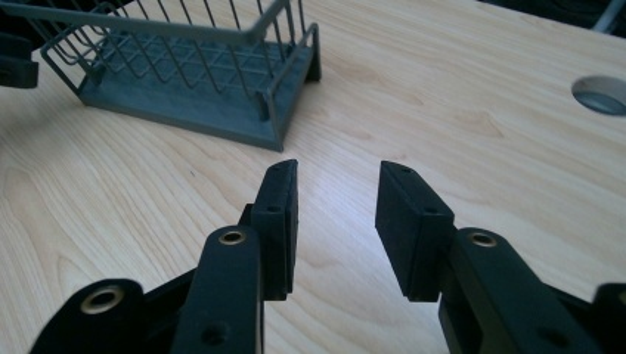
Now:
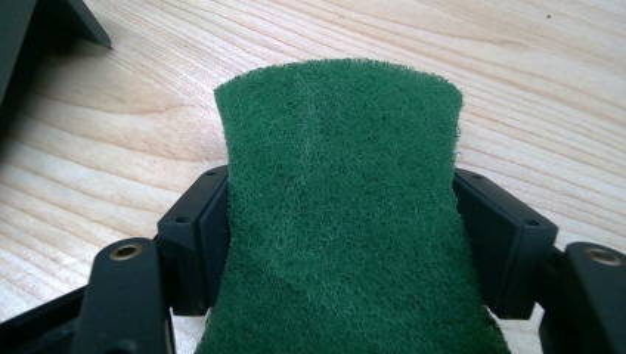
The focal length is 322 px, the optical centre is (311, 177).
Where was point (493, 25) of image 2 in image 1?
out of view
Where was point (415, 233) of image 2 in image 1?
out of view
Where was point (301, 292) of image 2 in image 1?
out of view
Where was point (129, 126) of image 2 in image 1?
[369, 331]
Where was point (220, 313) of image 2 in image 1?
out of view
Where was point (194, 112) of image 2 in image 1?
[415, 330]
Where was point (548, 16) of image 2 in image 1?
out of view
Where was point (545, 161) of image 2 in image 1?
out of view
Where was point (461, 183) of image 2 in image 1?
on the gripper
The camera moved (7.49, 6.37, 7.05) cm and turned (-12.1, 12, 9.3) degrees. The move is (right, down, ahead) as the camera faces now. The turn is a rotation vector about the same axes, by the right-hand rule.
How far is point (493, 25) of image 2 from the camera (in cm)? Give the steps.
In image 1: out of view, so can't triangulate
Depth ≈ 14.6 cm
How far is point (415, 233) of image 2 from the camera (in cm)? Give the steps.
In image 1: out of view, so can't triangulate
Depth ≈ 7.7 cm
